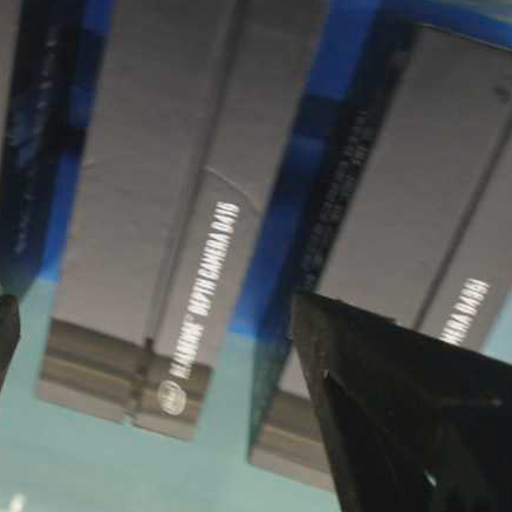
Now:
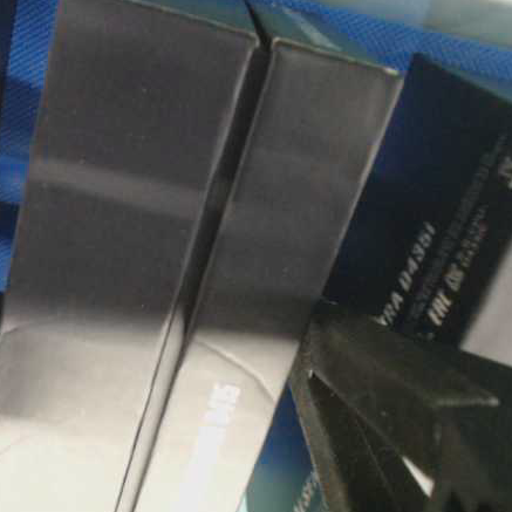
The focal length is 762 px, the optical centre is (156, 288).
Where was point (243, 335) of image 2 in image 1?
[235, 167]
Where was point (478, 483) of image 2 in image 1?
on the gripper
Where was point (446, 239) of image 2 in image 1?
[371, 114]
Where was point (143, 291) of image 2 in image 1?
[173, 134]
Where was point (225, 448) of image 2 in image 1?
[224, 250]
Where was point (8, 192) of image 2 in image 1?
[80, 117]
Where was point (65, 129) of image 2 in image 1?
[129, 27]
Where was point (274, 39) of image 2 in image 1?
out of view
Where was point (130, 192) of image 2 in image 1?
[167, 68]
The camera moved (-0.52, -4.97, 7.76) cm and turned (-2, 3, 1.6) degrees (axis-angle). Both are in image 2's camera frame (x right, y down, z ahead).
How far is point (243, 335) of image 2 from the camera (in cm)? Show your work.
Match in image 1: (235, 167)
Lens distortion: small
Without the rotation = (235, 167) rotated by (2, -3, -1.6) degrees = (191, 138)
Shift in y = 138 − 335 = -197 px
Pixels from centre = 138 − 288 = -150 px
Depth = (focal length × move down − pixels from centre × move ahead) ÷ shift = (762 × (-4.97) − (-150) × 7.76) ÷ (-197) = (-3787.14 − (-1164)) ÷ (-197) = -2623.14 ÷ (-197) = 13.3 cm
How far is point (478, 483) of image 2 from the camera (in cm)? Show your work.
Match in image 1: it moves with the camera, so can't triangulate
Depth by eye ≈ 8.3 cm
